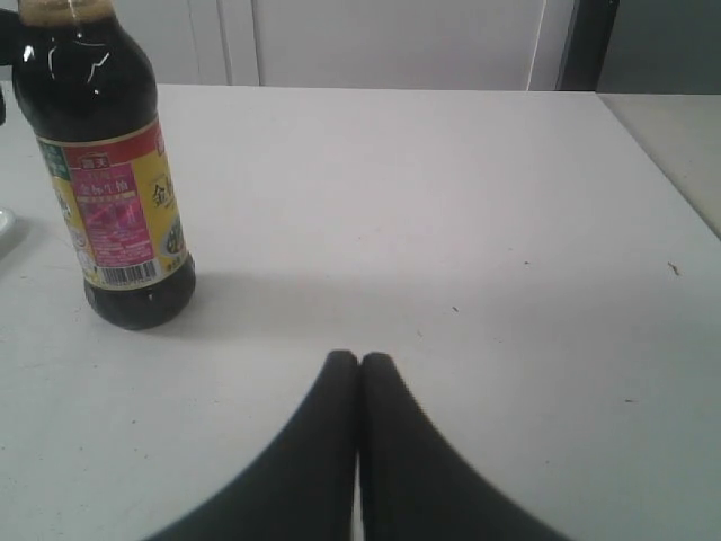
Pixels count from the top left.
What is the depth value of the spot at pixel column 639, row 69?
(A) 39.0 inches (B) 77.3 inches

A

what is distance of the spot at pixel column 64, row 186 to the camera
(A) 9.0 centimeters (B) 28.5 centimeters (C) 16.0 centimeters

B

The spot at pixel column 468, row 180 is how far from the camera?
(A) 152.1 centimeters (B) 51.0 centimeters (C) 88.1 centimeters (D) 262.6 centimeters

B

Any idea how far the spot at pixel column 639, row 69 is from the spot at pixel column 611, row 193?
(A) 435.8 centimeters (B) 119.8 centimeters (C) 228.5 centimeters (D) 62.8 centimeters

D

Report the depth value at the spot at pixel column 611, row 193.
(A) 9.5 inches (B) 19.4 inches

B

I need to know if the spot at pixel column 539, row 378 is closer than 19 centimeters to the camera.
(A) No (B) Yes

A

